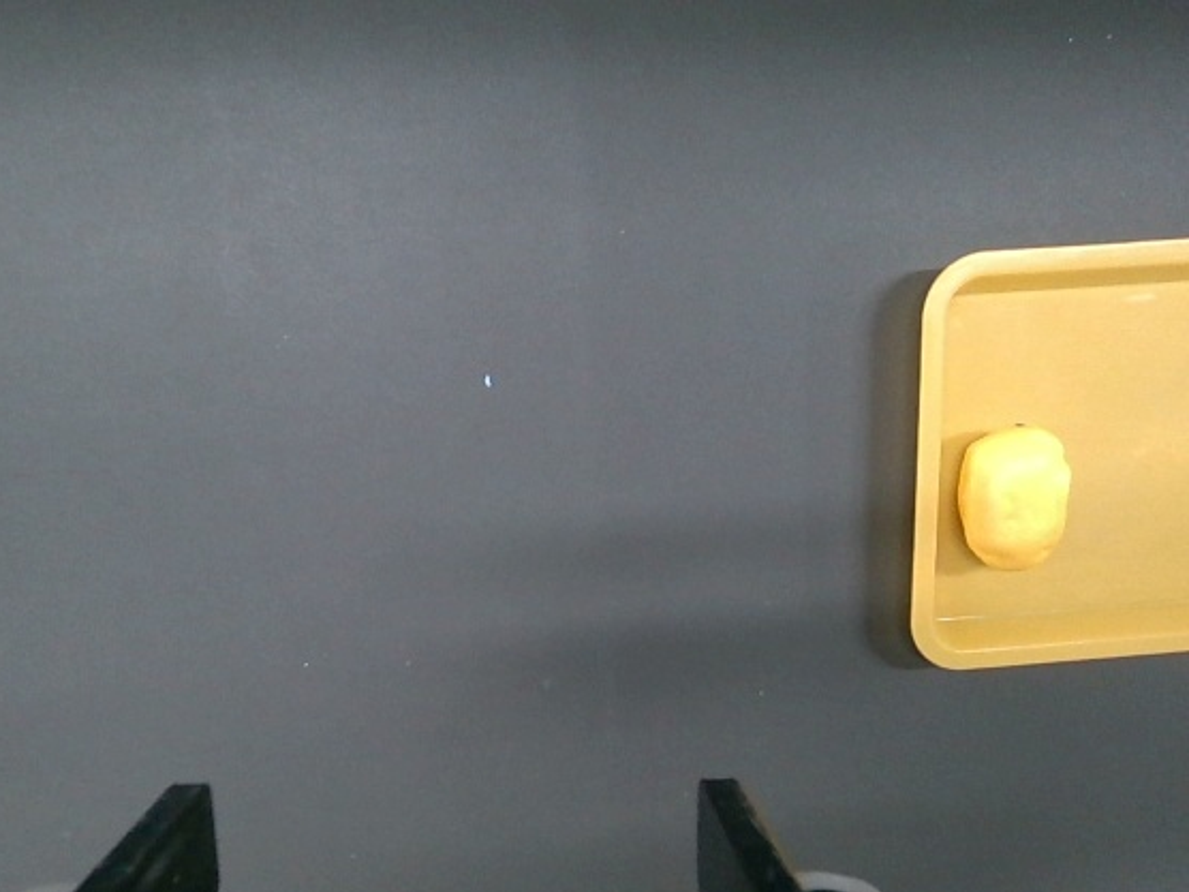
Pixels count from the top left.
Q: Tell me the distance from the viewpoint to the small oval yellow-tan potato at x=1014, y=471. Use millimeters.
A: 496 mm
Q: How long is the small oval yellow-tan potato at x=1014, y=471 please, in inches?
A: 3.4 in
